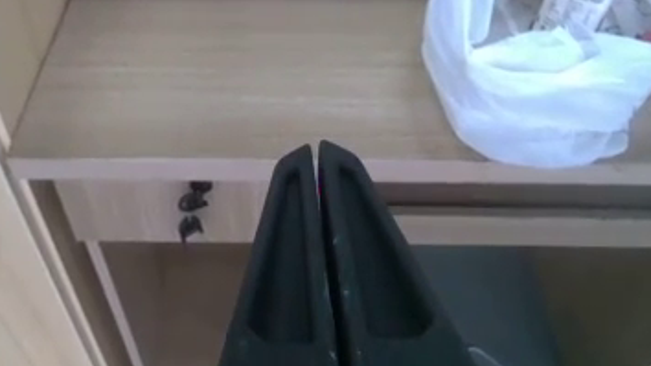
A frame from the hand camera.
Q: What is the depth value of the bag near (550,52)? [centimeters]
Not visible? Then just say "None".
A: 47.3
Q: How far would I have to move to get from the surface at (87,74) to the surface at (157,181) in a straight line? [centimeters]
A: 12.9
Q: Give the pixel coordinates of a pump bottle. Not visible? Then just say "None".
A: None
